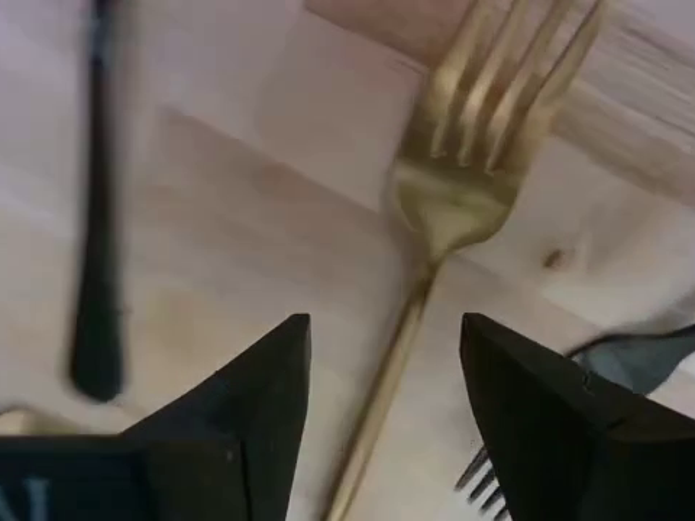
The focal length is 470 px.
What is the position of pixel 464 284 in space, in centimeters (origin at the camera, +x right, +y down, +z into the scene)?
(2.7, 0.6, 11.1)

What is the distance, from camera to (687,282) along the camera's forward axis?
10.5 centimetres

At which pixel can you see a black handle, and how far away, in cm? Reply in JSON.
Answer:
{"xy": [96, 217], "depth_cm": 11.4}

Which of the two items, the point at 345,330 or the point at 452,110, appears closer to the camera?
the point at 452,110

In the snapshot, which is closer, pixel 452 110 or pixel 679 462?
pixel 679 462

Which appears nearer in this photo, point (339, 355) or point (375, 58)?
point (375, 58)

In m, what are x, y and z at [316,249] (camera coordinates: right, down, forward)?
(-0.007, -0.003, 0.111)

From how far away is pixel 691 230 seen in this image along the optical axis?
0.100 m

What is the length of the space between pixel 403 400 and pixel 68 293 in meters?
0.093

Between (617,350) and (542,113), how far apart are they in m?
0.061

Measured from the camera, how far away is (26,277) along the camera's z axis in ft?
0.404

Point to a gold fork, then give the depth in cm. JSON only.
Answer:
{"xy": [471, 138], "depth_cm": 9.7}

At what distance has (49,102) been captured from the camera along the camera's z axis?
0.103 meters

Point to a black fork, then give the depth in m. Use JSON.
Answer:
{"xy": [681, 345], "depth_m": 0.110}

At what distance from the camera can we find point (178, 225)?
0.112 m

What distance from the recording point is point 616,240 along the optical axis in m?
0.103

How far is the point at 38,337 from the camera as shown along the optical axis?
0.131 metres

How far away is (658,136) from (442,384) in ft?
0.246

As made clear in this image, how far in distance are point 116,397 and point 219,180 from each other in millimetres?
75

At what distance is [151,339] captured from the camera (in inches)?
5.00
